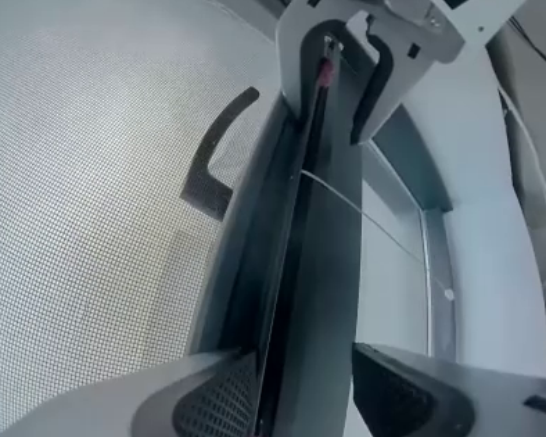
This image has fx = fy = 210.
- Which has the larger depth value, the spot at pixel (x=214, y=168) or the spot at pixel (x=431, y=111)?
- the spot at pixel (x=431, y=111)
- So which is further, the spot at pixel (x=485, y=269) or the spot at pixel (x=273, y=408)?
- the spot at pixel (x=485, y=269)
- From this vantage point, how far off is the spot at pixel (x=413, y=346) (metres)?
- roughly 0.426 m
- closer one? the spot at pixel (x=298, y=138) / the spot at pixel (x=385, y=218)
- the spot at pixel (x=298, y=138)
